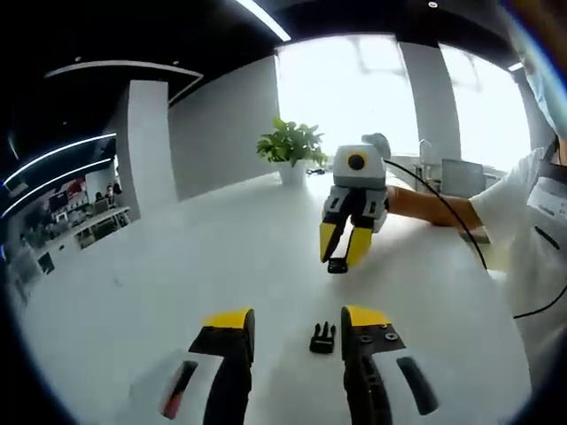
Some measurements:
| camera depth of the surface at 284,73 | 192.8 cm |
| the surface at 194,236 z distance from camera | 41.1 cm |
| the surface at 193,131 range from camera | 268.7 cm |
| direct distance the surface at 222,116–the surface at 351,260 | 300.3 cm |
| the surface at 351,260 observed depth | 18.3 cm |
